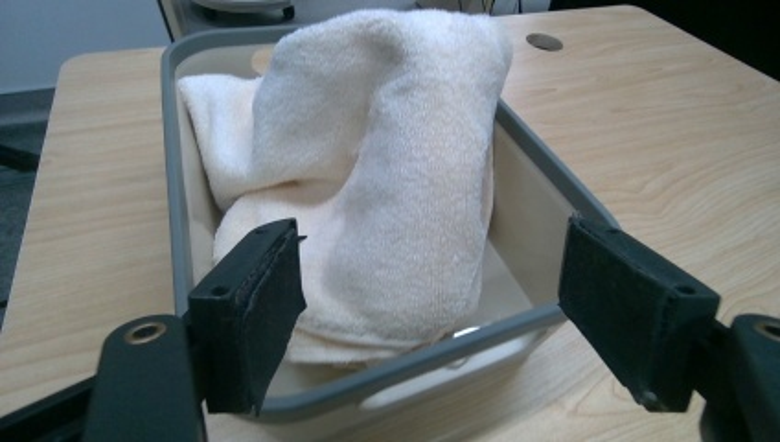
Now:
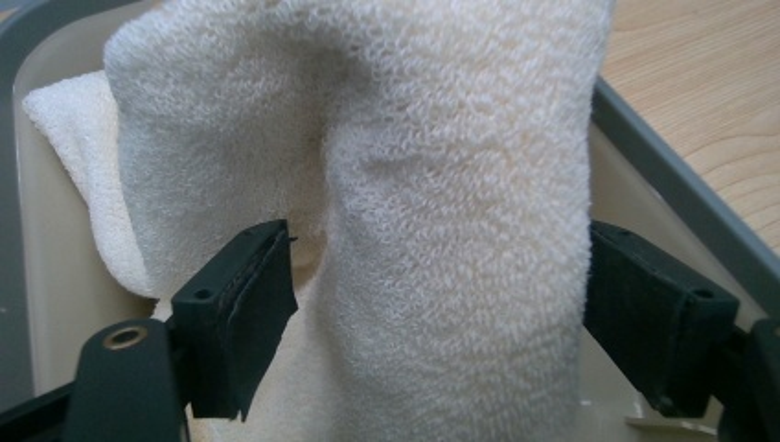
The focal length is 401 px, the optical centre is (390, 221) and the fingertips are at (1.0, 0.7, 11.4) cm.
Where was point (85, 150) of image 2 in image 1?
[213, 109]
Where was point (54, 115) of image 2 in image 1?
[197, 89]
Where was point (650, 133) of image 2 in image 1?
[544, 146]
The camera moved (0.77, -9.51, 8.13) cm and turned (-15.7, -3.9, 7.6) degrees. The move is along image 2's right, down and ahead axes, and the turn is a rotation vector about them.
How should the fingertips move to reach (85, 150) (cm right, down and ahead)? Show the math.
In image 1: (213, 109)
Lens distortion: small
Without the rotation = (213, 109) rotated by (15.7, 3.9, -7.6) degrees = (205, 10)
Disparity in y = 10 - 150 = -140 px
Pixels from centre = 10 - 221 = -211 px
Depth = (focal length * move down - pixels from centre * move ahead) / disparity = (401 * (-9.51) - (-211) * 8.13) / (-140) = (-3813.51 - (-1715.43)) / (-140) = -2098.08 / (-140) = 15.0 cm
Right of the camera: about -11.6 cm
Down from the camera: about -2.7 cm
From the fingertips = (right, down, depth) - fingertips = (-11.6, -2.7, 15.0) - (1.0, 0.7, 11.4) = (-12.6, -3.4, 3.6) cm
Would closing now pinch that exact spot? no
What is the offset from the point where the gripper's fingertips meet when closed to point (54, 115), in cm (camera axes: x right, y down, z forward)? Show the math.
In image 1: (197, 89)
Lens distortion: small
Without the rotation = (197, 89) rotated by (15.7, 3.9, -7.6) degrees = (182, -11)
Disparity in x = 182 - 54 = 128 px
Pixels from centre = 182 - 390 = -208 px
Depth = (focal length * move right - pixels from centre * move ahead) / disparity = (401 * 0.77 - (-208) * 8.13) / 128 = (308.77 - (-1691.04)) / 128 = 1999.81 / 128 = 15.6 cm
Right of the camera = (x - centre x) * depth / focal length = (54 - 390) * 15.6 / 401 = -13.1 cm
Down from the camera = (y - centre y) * depth / focal length = (115 - 221) * 15.6 / 401 = -4.1 cm
From the fingertips = (right, down, depth) - fingertips = (-13.1, -4.1, 15.6) - (1.0, 0.7, 11.4) = (-14.1, -4.8, 4.2) cm
Would closing now pinch that exact spot? no
